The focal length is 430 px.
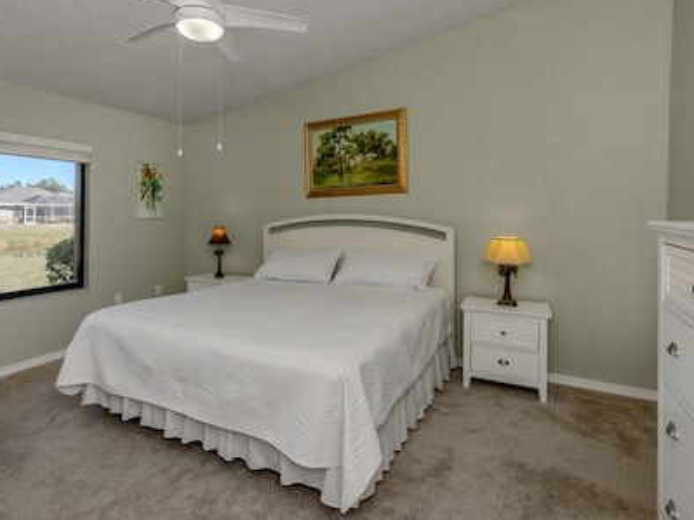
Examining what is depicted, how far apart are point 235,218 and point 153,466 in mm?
3012

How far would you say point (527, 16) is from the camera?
338 cm

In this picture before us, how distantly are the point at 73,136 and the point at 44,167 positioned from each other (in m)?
0.38

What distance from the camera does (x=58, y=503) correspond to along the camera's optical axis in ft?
6.33

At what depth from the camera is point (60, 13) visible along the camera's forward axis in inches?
95.9

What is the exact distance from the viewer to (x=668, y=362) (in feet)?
4.62

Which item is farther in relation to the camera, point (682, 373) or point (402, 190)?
point (402, 190)

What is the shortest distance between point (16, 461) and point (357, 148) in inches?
132

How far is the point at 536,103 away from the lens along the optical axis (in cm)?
340

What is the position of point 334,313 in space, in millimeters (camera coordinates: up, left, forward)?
(-321, 93, 2722)

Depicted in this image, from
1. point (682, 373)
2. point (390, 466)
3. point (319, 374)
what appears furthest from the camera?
point (390, 466)

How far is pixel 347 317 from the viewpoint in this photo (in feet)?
8.66

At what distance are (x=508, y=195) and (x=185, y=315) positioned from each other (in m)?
2.61

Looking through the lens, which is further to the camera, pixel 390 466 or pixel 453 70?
pixel 453 70

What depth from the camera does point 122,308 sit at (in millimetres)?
2693

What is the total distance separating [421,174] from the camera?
3.85 meters

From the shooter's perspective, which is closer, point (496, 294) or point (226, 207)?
point (496, 294)

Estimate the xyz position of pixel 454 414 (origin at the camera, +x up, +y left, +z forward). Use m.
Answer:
(-0.98, -0.67, 2.97)

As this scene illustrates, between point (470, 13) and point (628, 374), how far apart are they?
295cm

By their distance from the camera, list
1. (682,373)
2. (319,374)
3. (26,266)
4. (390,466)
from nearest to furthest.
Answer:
(682,373), (319,374), (390,466), (26,266)

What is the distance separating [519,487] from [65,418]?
8.67 ft

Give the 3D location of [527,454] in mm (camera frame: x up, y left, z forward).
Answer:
(-1031, -950, 2517)

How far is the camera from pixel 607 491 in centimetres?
222
